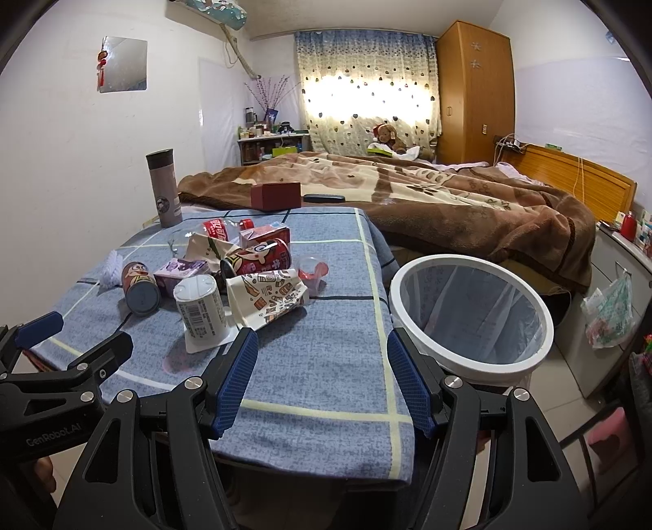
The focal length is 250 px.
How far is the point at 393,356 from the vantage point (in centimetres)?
10.6

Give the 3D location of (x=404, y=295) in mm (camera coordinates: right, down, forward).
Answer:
(118, 34, 332)

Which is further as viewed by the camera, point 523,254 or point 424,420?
point 523,254

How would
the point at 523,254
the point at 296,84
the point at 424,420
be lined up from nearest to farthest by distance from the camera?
the point at 424,420, the point at 523,254, the point at 296,84

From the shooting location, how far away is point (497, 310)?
332mm

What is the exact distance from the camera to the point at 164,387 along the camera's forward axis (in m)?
0.181

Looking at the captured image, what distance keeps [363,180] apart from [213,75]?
181.4 cm

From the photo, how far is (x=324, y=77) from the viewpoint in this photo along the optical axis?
83.89 inches

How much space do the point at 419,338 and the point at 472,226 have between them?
24.24 inches

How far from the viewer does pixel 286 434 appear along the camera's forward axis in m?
0.153

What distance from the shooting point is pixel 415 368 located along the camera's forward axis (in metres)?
0.083

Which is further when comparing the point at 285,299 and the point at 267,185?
the point at 267,185

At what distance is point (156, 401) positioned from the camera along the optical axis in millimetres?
66

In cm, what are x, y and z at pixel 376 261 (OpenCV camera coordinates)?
(8.8, -1.5, 38.1)

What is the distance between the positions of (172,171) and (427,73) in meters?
2.744

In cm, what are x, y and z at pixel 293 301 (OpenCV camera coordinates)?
(-2.6, 3.2, 25.6)

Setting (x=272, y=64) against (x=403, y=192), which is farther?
(x=272, y=64)

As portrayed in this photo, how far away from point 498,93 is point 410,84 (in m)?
1.009

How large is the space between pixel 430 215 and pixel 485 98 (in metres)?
1.811

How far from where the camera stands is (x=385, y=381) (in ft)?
0.637

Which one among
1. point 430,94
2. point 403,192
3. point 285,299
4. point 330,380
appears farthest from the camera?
point 430,94

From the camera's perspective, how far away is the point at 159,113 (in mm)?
1153

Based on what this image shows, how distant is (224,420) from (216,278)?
0.265 meters
